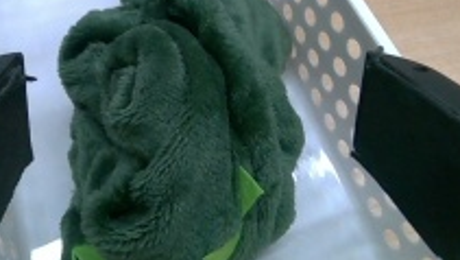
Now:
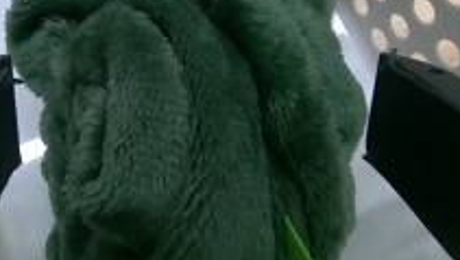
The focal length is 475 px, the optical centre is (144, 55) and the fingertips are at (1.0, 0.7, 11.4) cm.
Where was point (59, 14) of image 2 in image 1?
[101, 38]
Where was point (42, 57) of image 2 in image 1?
[86, 66]
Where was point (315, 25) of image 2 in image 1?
[268, 70]
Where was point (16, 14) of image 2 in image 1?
[72, 37]
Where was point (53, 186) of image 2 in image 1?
[80, 159]
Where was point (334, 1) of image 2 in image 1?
[284, 64]
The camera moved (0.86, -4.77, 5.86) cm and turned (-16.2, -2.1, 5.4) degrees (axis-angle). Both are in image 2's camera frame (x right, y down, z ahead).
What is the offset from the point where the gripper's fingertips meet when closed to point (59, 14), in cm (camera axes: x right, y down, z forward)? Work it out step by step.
In image 1: (101, 38)
Lens distortion: small
Corrected for the turn = (101, 38) rotated by (16.2, 2.1, -5.4) degrees = (109, -98)
Shift in y = -98 - 14 = -112 px
Pixels from centre = -98 - 55 = -153 px
Depth = (focal length * move down - pixels from centre * move ahead) / shift = (475 * (-4.77) - (-153) * 5.86) / (-112) = (-2265.75 - (-896.58)) / (-112) = -1369.17 / (-112) = 12.2 cm
Right of the camera = (x - centre x) * depth / focal length = (59 - 144) * 12.2 / 475 = -2.2 cm
Down from the camera = (y - centre y) * depth / focal length = (14 - 55) * 12.2 / 475 = -1.1 cm
Offset = (right, down, depth) - fingertips = (-2.2, -1.1, 12.2) - (1.0, 0.7, 11.4) = (-3.2, -1.8, 0.8) cm
Between the fingers? maybe
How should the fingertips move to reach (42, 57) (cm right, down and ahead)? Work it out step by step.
In image 1: (86, 66)
Lens distortion: small
Corrected for the turn = (86, 66) rotated by (16.2, 2.1, -5.4) degrees = (97, -66)
Shift in y = -66 - 57 = -123 px
Pixels from centre = -66 - 55 = -121 px
Depth = (focal length * move down - pixels from centre * move ahead) / shift = (475 * (-4.77) - (-121) * 5.86) / (-123) = (-2265.75 - (-709.06)) / (-123) = -1556.69 / (-123) = 12.7 cm
Right of the camera = (x - centre x) * depth / focal length = (42 - 144) * 12.7 / 475 = -2.7 cm
Down from the camera = (y - centre y) * depth / focal length = (57 - 55) * 12.7 / 475 = 0.1 cm
Offset = (right, down, depth) - fingertips = (-2.7, 0.1, 12.7) - (1.0, 0.7, 11.4) = (-3.7, -0.6, 1.3) cm
Between the fingers? maybe
